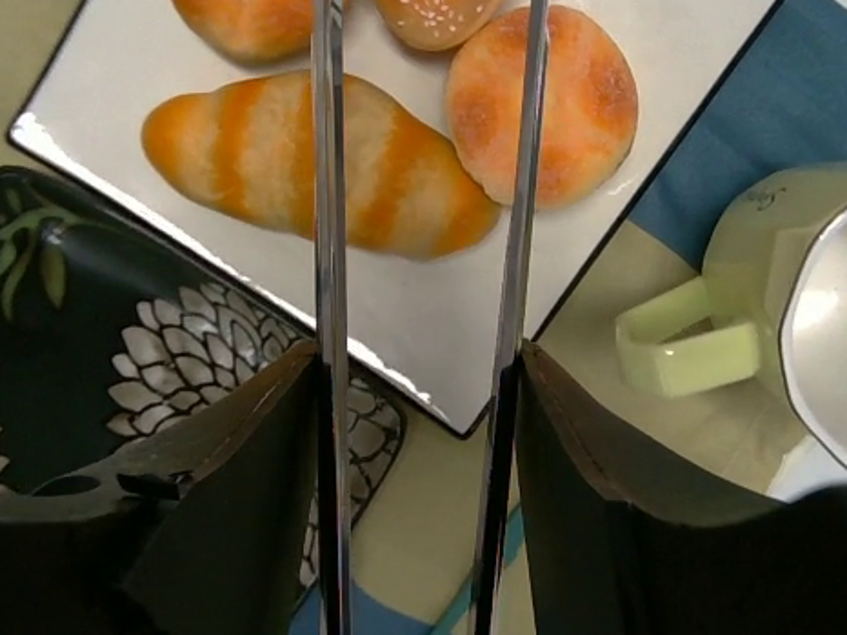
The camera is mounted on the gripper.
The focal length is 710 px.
### On which side should I place a label so it sits over the striped long loaf, right or left?
[A] left [B] right
A

### Of right or left, which half of the picture contains the striped long loaf?
[A] left [B] right
A

